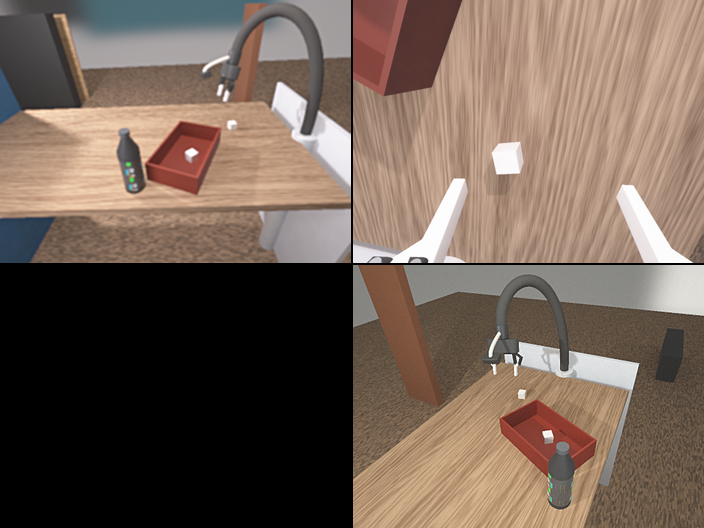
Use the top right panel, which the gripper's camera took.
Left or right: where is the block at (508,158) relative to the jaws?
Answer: left
